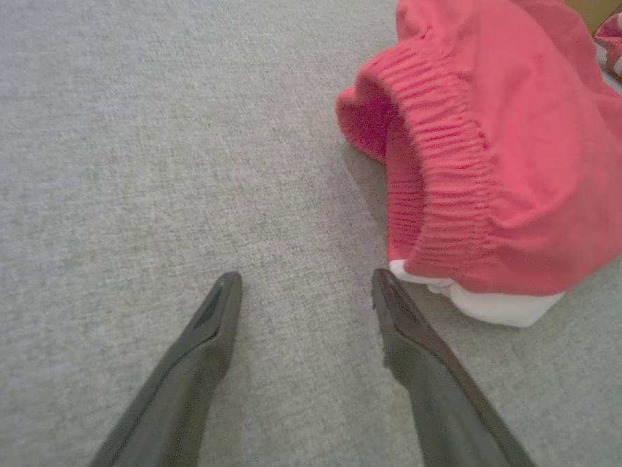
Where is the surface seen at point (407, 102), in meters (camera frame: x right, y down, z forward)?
(0.026, -0.035, 0.092)

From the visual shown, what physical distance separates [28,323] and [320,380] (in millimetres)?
80

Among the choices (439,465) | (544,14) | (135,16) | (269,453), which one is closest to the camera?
(439,465)

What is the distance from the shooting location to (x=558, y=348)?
0.437 ft

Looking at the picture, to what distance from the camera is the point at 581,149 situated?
92 millimetres

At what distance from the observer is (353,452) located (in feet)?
0.298

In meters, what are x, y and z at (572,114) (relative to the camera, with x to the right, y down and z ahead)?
(0.075, -0.034, 0.097)

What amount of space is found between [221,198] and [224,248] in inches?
0.77

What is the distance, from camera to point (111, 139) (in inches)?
4.58

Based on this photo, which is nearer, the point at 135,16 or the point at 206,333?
the point at 206,333

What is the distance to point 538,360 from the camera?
0.417 ft

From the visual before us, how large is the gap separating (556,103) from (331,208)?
7.6 cm

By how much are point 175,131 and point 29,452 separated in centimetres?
10.6

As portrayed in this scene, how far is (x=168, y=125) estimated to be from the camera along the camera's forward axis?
127 millimetres

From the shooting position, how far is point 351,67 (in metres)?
0.184

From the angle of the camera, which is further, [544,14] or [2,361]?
[544,14]

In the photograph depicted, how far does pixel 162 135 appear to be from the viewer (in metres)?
0.124

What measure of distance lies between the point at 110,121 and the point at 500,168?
5.03 inches

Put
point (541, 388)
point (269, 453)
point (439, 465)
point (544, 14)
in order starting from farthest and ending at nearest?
1. point (544, 14)
2. point (541, 388)
3. point (269, 453)
4. point (439, 465)

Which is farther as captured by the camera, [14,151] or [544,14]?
[544,14]

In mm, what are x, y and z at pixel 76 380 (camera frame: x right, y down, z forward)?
(-58, 36, 78)

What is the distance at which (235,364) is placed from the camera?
0.092 meters

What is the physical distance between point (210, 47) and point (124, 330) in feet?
0.445
